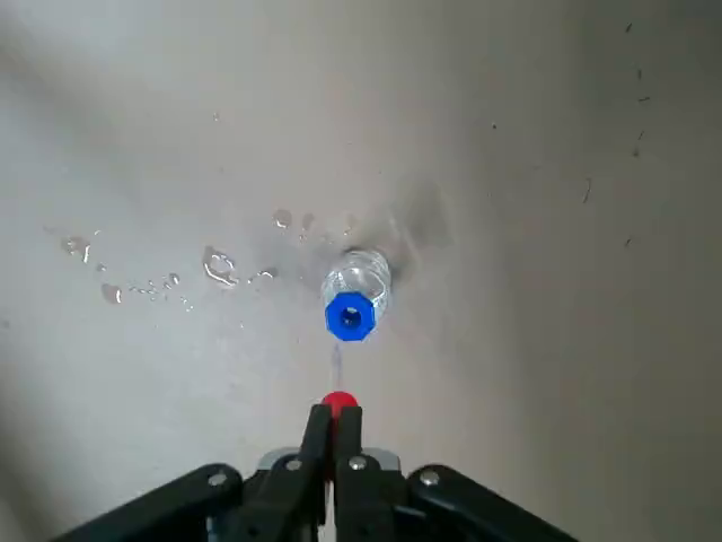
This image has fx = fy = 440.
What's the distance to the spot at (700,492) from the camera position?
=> That's 44.0 cm.
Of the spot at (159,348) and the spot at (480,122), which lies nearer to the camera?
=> The spot at (480,122) sits closer.
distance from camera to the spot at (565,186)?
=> Roughly 37.4 cm from the viewpoint.
